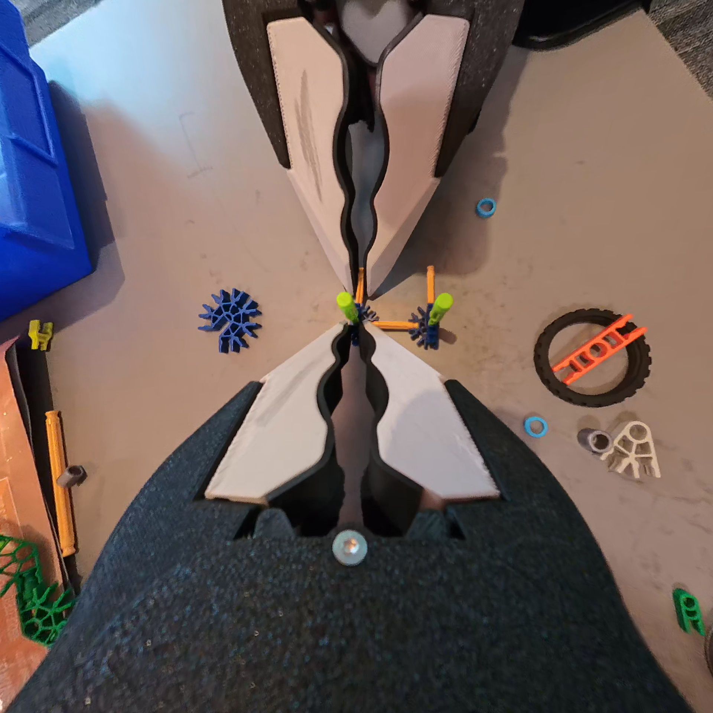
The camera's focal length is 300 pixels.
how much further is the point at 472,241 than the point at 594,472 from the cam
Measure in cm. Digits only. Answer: 2.4
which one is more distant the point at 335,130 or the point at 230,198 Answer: point at 230,198
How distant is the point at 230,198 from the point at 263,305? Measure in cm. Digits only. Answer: 7.7
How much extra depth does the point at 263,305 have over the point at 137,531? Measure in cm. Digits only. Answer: 11.9
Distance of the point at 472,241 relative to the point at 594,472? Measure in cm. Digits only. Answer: 12.4
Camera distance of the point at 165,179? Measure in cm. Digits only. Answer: 20.3
